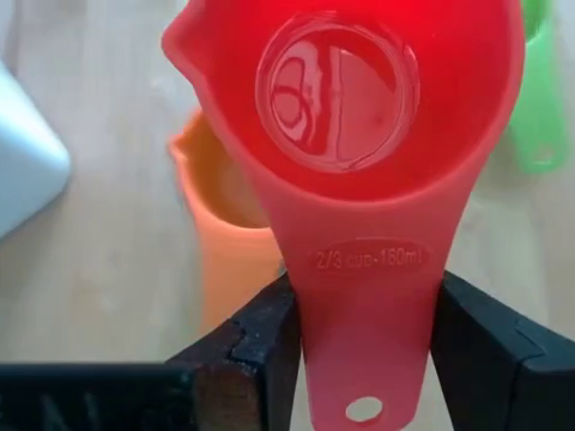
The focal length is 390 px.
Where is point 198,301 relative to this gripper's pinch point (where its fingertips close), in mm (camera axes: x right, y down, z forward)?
(-71, 31, 123)

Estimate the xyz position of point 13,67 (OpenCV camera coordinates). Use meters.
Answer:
(-0.188, -0.102, 0.282)

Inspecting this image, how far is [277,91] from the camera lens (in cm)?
10.4

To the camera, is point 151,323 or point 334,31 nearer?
point 334,31

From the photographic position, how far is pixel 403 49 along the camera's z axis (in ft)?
0.321

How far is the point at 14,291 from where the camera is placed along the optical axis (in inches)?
9.65

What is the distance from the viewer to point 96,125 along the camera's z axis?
265 mm

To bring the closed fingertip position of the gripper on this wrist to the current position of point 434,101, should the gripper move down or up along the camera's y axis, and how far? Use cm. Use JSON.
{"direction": "up", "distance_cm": 4.8}

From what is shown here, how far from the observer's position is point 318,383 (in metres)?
0.101

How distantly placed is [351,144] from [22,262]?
0.234 metres

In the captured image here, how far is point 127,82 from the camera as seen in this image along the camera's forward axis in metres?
0.269

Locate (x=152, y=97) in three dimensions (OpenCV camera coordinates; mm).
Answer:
(-88, -78, 265)

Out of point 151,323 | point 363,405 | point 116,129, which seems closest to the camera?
point 363,405

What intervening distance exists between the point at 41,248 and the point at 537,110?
0.302 metres

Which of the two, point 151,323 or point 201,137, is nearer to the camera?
point 201,137

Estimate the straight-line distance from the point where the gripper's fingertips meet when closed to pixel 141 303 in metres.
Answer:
0.167

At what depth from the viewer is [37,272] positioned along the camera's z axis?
246mm

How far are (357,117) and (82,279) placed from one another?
207 millimetres

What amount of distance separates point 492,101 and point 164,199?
0.205 m

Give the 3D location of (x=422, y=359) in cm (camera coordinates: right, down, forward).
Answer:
(3.4, 3.7, 9.6)

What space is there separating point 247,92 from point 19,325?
0.736ft

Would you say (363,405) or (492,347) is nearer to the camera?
(492,347)

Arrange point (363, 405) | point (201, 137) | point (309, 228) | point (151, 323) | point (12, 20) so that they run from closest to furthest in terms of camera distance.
point (309, 228), point (363, 405), point (201, 137), point (151, 323), point (12, 20)

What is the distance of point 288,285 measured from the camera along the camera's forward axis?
0.297ft

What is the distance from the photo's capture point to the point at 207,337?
0.067 metres

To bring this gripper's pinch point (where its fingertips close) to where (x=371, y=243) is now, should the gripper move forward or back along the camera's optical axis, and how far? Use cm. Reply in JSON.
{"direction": "back", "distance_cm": 2.4}

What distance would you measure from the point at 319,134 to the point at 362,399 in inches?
2.87
